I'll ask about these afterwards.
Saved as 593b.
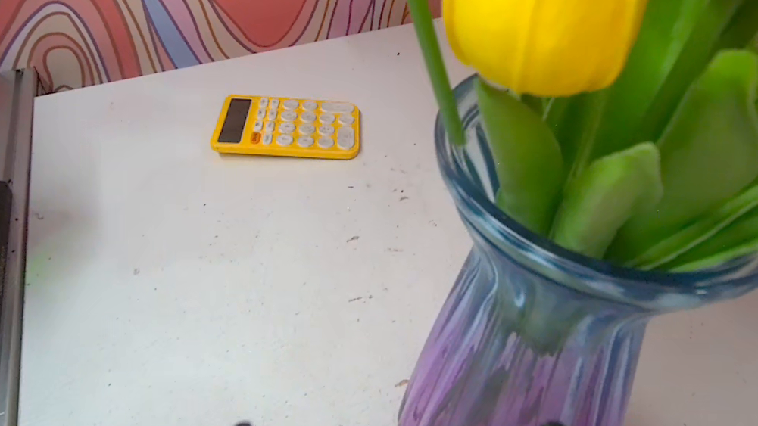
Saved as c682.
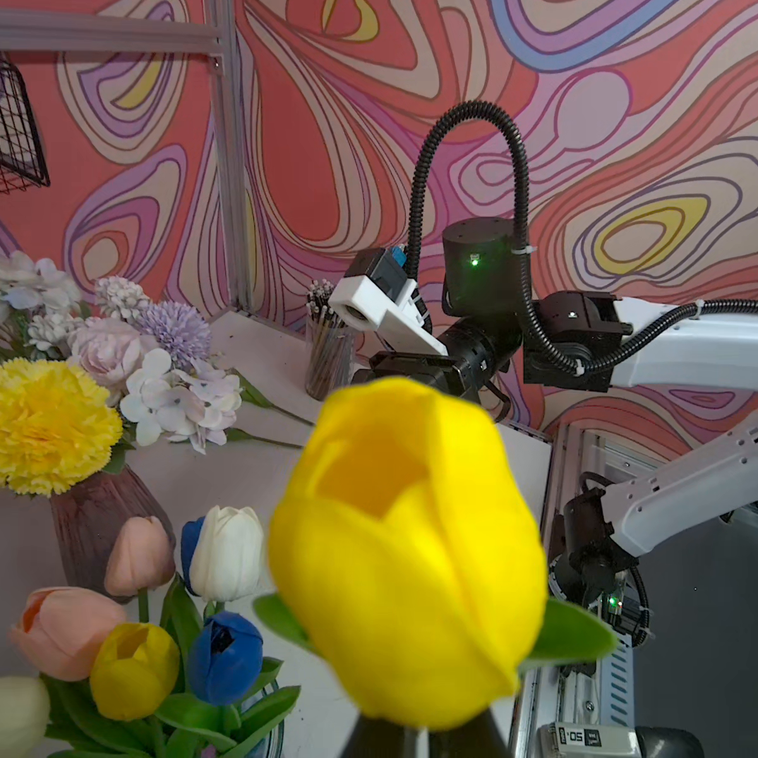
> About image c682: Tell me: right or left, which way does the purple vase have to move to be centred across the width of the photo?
right
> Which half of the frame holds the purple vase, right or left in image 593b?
right
